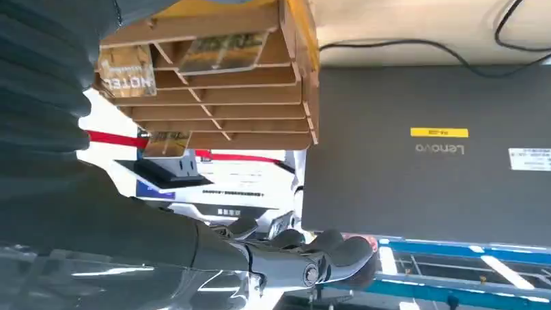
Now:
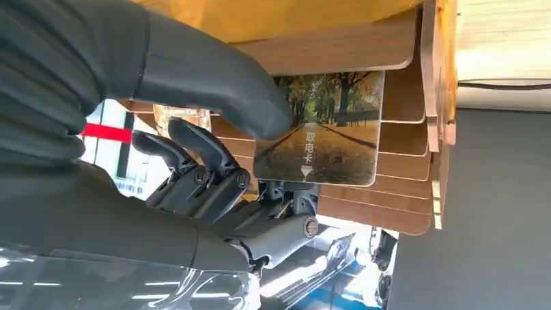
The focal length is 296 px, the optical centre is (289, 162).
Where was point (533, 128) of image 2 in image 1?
[389, 77]
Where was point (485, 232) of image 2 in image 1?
[362, 153]
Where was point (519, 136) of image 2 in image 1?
[381, 84]
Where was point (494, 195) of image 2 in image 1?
[367, 127]
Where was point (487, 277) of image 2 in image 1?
[365, 182]
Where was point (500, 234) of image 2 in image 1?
[371, 152]
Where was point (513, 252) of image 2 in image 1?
[380, 163]
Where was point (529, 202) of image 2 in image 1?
[388, 128]
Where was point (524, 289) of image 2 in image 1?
[386, 185]
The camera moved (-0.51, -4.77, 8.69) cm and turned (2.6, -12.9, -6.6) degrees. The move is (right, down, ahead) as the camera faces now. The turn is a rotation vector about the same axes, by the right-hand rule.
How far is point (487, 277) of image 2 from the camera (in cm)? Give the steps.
In image 1: (365, 182)
Lens distortion: small
With the camera's turn undone = (365, 182) rotated by (-2.6, 12.9, 6.6) degrees = (438, 211)
Shift in y = 211 − 277 = -66 px
Pixels from centre = 211 − 162 = 49 px
Depth = (focal length × move down − pixels from centre × move ahead) ÷ shift = (296 × (-4.77) − 49 × 8.69) ÷ (-66) = (-1411.92 − 425.81) ÷ (-66) = -1837.73 ÷ (-66) = 27.8 cm
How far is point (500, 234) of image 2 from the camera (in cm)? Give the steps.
In image 1: (371, 152)
Lens distortion: small
With the camera's turn undone = (371, 152) rotated by (-2.6, 12.9, 6.6) degrees = (449, 180)
Shift in y = 180 − 234 = -54 px
Pixels from centre = 180 − 162 = 18 px
Depth = (focal length × move down − pixels from centre × move ahead) ÷ shift = (296 × (-4.77) − 18 × 8.69) ÷ (-54) = (-1411.92 − 156.42) ÷ (-54) = -1568.34 ÷ (-54) = 29.0 cm
